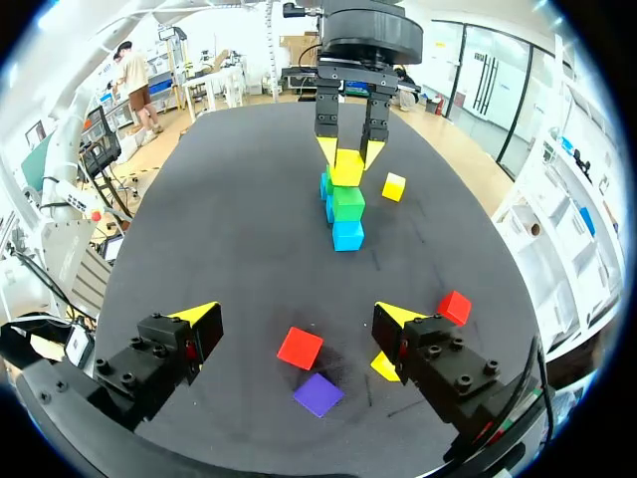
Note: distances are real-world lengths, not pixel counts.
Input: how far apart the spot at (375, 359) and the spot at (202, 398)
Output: 17.7 cm.
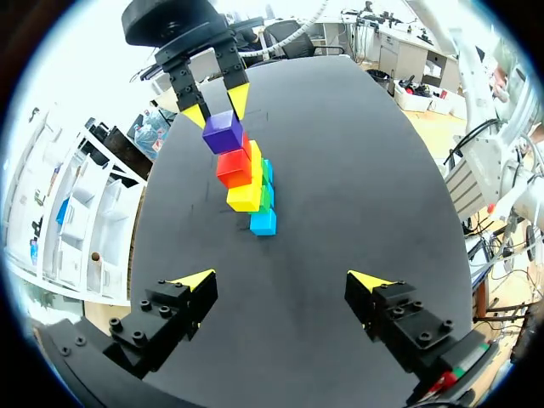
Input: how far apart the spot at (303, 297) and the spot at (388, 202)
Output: 19.1 cm.
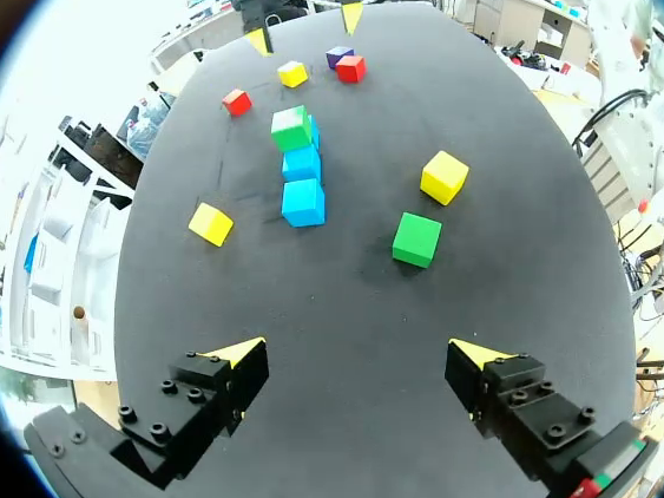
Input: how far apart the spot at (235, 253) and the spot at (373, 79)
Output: 28.9 cm.
